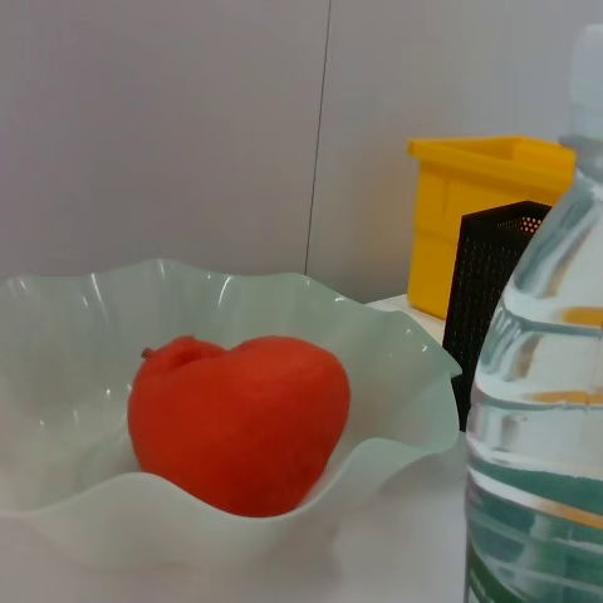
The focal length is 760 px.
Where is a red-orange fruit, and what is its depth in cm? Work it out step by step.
Position in the image: (240, 421)
Edge pixels: (128, 425), (344, 428)
Apparent span = √((344 − 128)² + (428 − 425)²) = 216 px
True span ≈ 8.1 cm
Depth = focal length × true span ÷ apparent span = 760 × 8.1 ÷ 216 = 28.5 cm
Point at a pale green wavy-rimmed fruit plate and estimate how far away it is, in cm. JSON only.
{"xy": [76, 315], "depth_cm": 35.4}
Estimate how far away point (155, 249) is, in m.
0.457
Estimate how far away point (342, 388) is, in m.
0.301
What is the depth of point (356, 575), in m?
0.278
